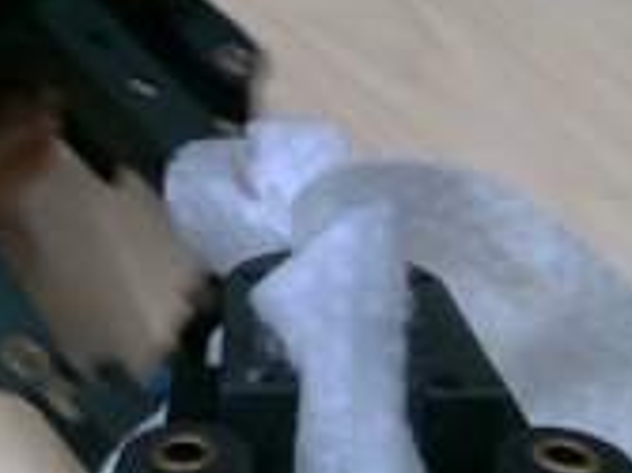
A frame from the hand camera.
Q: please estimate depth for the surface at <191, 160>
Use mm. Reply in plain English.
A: About 122 mm from the camera.
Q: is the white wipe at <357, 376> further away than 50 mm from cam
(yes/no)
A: yes
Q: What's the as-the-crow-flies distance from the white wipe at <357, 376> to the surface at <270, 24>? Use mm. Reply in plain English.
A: Looks like 217 mm.
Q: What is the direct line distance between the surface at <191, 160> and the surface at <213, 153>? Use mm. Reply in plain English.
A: Just about 4 mm.
